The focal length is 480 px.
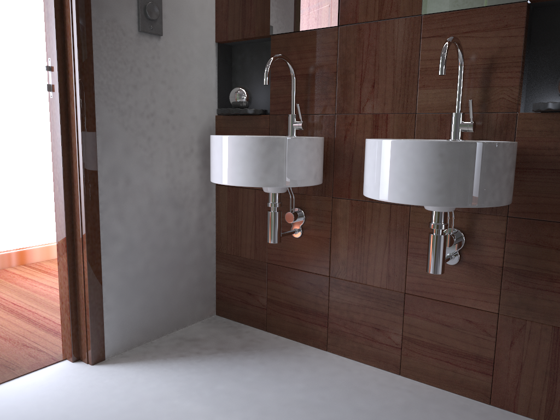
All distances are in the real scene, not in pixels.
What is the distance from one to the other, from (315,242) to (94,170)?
880 millimetres

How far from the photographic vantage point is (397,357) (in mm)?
1793

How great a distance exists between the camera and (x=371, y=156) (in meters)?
1.36

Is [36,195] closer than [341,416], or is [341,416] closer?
[341,416]

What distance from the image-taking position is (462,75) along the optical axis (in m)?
1.49

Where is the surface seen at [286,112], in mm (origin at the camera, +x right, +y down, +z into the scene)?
(28, -396, 1966)

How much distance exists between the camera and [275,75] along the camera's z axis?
77.9 inches

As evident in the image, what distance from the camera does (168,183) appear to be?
2030mm

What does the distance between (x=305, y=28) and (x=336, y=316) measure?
113 centimetres

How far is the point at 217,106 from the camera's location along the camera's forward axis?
2208mm

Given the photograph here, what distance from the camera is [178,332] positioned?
2.14m

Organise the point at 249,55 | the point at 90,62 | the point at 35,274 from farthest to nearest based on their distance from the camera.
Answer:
the point at 35,274 → the point at 249,55 → the point at 90,62

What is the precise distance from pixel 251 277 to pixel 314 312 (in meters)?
0.35

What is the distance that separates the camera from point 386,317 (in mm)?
1801

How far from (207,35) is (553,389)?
6.09 feet

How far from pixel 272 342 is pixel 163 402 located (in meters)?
0.59

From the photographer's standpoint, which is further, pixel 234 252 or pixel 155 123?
pixel 234 252

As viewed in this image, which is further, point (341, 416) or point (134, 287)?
point (134, 287)

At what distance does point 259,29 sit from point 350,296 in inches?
45.1

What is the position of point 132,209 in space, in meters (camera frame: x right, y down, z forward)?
(-0.58, 0.00, 1.90)

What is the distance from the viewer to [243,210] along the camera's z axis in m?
2.17

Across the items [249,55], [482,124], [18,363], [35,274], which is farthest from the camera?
[35,274]

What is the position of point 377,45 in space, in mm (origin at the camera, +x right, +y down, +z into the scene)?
(341, -578, 1701)
